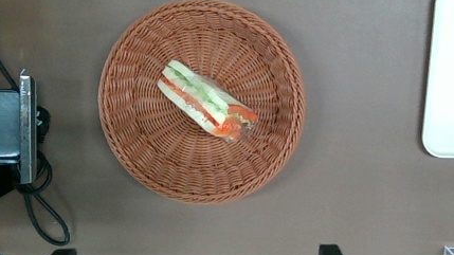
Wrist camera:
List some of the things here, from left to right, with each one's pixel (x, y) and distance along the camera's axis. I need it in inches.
round wicker basket: [155, 142]; 24.8 in
wrapped sandwich: [212, 108]; 20.4 in

